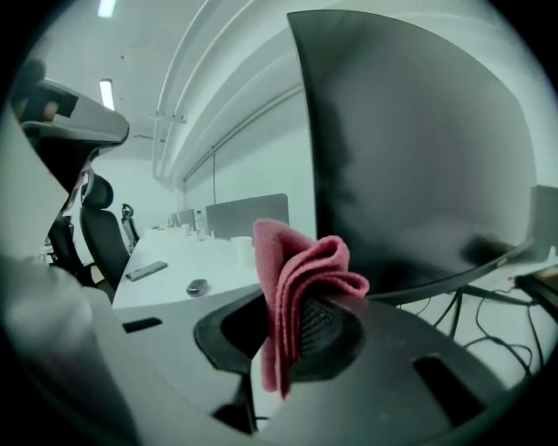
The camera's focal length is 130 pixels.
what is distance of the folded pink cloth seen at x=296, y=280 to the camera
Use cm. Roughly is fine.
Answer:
8 cm.
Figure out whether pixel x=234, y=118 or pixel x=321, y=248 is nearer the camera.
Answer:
Closer: pixel x=321, y=248
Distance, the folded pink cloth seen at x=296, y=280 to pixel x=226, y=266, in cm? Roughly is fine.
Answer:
It's about 45 cm.
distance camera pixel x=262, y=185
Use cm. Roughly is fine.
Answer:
About 98 cm from the camera.
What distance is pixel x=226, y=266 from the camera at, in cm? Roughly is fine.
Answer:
It's roughly 45 cm from the lens.
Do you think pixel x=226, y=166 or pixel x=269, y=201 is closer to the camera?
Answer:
The closer one is pixel x=269, y=201.
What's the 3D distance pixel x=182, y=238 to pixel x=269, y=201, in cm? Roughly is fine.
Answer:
Around 99 cm, point to point.
